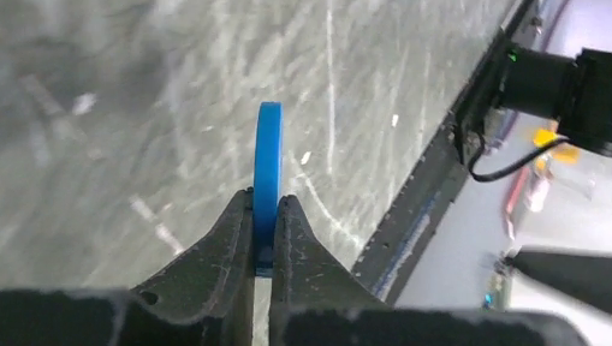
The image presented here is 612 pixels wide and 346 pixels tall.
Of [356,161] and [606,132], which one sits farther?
[606,132]

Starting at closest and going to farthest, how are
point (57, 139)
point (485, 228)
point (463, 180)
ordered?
point (57, 139) → point (463, 180) → point (485, 228)

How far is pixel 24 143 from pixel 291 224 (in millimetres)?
94

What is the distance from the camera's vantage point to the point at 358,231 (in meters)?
0.383

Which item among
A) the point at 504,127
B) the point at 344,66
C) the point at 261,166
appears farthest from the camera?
the point at 504,127

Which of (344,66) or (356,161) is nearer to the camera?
(344,66)

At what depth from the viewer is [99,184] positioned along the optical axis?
0.183m

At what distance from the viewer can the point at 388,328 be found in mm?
34

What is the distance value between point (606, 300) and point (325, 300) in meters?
0.117

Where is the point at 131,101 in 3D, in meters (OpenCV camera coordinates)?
(-0.062, -0.025, 0.182)

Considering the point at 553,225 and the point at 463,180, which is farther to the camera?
the point at 553,225

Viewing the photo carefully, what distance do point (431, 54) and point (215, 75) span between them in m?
0.224

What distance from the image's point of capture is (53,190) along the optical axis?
0.553 feet

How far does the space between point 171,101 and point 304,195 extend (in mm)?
123

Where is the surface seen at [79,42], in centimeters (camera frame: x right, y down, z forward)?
(-7.1, -4.1, 15.8)

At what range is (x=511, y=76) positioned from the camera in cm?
50.3

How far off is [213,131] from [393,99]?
0.174 metres

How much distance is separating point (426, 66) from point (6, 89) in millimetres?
302

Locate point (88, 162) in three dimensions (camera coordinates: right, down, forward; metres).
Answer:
(-0.075, -0.004, 0.176)

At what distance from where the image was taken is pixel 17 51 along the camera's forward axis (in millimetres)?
144

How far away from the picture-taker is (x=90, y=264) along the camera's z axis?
0.192m

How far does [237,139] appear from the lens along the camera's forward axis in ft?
0.775

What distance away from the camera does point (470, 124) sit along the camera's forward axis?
48.6 cm
